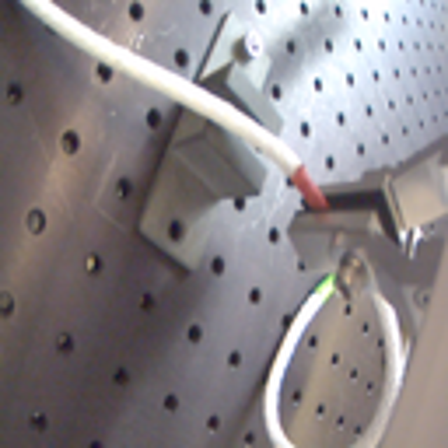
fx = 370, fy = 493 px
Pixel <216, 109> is 1.3 inches above the tabletop.
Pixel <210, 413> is 0.0 inches above the tabletop.
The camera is 5.1 inches above the tabletop.
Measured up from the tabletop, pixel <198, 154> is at 0.6 inches.
